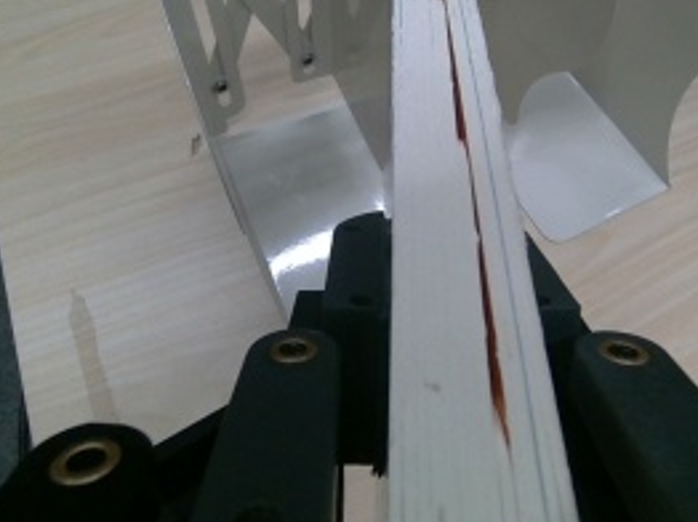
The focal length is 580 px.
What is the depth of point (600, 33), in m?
0.235
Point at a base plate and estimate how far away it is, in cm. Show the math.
Pixel: (307, 182)
Opposite edges: (248, 228), (374, 164)
Apparent size = sqrt((374 - 248)^2 + (228 - 164)^2) = 141 px
Actual size: about 7.9 cm
Depth = focal length * actual size / apparent size = 580 * 7.9 / 141 = 32.5 cm
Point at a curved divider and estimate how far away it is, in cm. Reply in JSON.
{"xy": [638, 35], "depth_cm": 31.3}
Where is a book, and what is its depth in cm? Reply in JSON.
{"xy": [454, 246], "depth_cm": 8.0}
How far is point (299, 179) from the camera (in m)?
0.324
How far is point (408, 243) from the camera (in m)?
0.079
